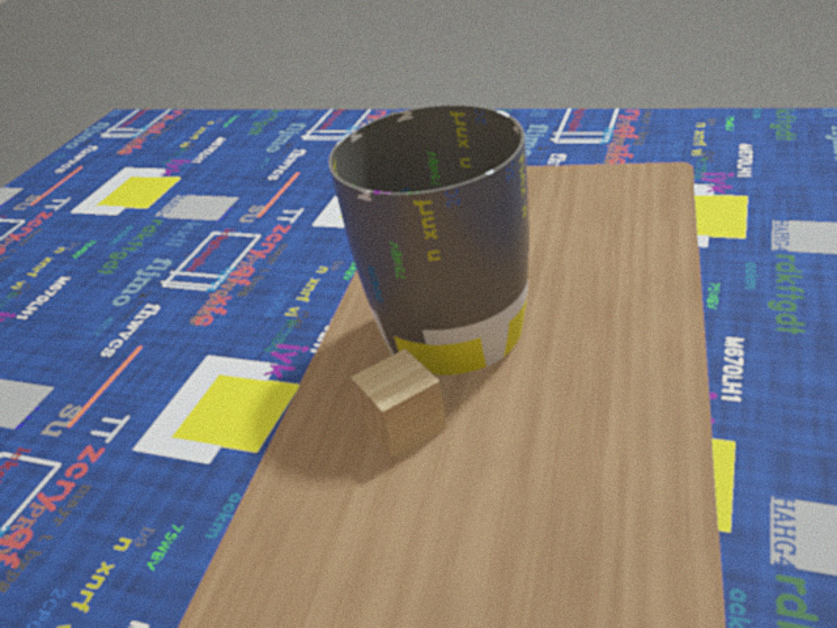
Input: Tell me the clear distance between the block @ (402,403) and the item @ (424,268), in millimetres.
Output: Roughly 12 millimetres
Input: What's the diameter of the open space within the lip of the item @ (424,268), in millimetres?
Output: Roughly 90 millimetres
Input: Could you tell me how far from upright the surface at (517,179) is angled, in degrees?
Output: Roughly 0 degrees
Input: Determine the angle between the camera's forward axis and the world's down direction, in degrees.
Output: Roughly 54 degrees
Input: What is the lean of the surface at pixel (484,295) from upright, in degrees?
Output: Roughly 4 degrees
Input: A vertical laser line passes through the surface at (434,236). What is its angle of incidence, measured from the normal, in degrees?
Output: Roughly 89 degrees
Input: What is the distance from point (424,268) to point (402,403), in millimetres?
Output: Roughly 62 millimetres
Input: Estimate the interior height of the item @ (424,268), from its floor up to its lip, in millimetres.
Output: Roughly 106 millimetres
